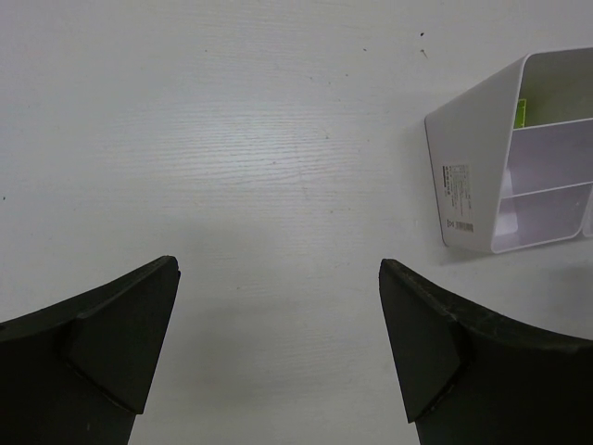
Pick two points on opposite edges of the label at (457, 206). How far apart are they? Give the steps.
True span ≈ 6.2 cm
Endpoints: (455, 164), (459, 230)
Apparent span = √((459 − 455)² + (230 − 164)²) = 66 px
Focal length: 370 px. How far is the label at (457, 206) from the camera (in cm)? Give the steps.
Distance from the camera = focal length × true span / apparent span = 370 × 6.2 / 66 = 34.8 cm
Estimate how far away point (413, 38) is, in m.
0.377
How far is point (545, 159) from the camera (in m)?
0.340
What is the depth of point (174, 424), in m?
0.337
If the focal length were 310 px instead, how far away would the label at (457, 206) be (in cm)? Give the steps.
Distance from the camera = focal length × true span / apparent span = 310 × 6.2 / 66 = 29.1 cm
